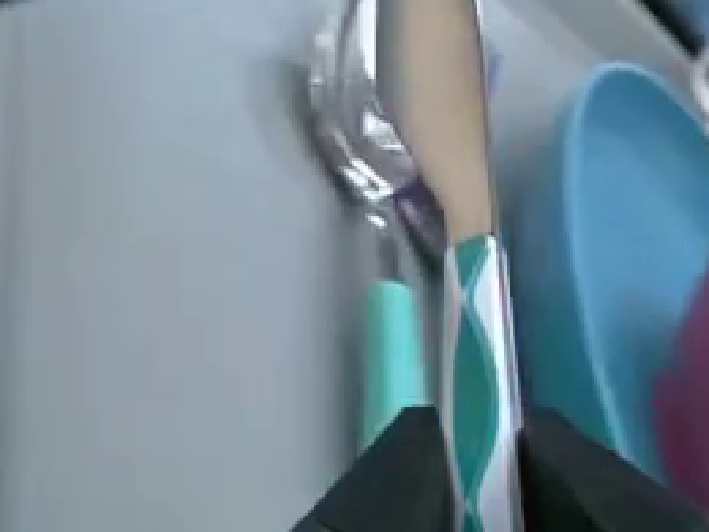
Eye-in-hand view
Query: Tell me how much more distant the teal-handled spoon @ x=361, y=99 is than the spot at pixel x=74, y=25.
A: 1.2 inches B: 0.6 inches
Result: A
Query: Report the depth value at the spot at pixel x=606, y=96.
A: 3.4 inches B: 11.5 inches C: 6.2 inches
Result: B
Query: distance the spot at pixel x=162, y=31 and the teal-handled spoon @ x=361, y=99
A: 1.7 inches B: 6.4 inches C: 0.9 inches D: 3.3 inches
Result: A
